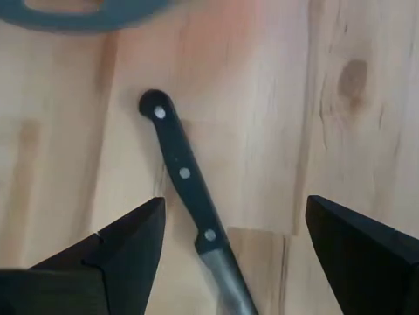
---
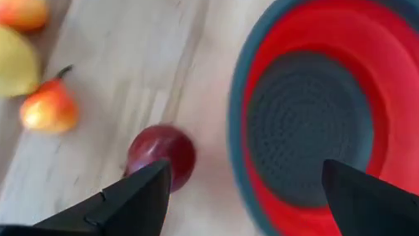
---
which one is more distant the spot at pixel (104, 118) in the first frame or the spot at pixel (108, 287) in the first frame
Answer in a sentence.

It would be the spot at pixel (104, 118) in the first frame.

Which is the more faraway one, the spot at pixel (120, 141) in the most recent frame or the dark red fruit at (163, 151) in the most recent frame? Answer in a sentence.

That would be the spot at pixel (120, 141) in the most recent frame.

